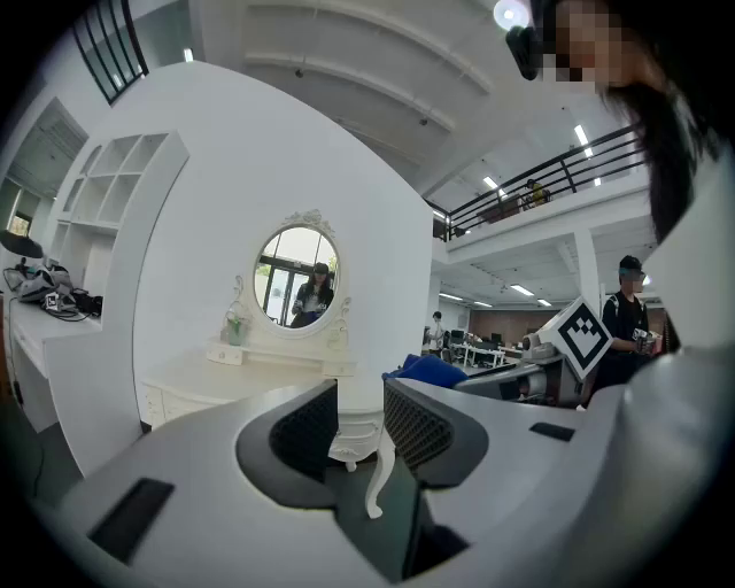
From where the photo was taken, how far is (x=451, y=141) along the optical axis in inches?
124.72

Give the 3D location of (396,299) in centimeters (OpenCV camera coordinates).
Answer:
(21.2, 4.2, 110.5)

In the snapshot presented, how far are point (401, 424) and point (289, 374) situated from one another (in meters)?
0.765

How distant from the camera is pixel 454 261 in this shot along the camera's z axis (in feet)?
10.482

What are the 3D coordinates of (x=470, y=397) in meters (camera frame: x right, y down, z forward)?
(0.054, 0.054, 0.073)

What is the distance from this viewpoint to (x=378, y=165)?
1152mm

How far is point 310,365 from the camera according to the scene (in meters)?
0.812

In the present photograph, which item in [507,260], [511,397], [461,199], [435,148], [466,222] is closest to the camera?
[511,397]

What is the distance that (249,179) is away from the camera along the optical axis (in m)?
0.799

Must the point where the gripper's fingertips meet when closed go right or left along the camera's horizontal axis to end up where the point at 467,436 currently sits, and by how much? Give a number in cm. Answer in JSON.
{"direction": "right", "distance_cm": 2.9}

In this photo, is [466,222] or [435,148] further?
[435,148]

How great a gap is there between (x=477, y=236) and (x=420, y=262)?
2276mm

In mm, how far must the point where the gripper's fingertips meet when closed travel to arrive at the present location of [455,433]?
65

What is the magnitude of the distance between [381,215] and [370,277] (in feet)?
1.462

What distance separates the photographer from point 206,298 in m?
0.717

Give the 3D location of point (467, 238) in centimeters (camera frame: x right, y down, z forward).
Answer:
(192.4, -100.8, 285.5)

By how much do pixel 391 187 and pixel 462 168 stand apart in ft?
11.811

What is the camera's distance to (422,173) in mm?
4107

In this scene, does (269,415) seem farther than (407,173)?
No

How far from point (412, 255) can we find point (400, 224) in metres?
0.238

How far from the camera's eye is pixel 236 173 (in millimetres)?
774

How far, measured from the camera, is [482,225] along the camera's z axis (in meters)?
2.827

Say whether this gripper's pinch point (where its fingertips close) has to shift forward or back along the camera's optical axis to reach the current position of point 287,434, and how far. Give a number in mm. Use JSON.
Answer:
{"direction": "back", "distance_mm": 50}

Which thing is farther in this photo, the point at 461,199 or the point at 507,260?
the point at 461,199

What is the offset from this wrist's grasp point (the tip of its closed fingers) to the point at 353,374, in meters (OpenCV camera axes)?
(-0.062, 0.363, 0.718)

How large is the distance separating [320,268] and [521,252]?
3140 millimetres

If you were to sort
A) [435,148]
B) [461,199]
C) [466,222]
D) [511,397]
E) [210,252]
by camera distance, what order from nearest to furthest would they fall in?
[511,397]
[210,252]
[466,222]
[435,148]
[461,199]
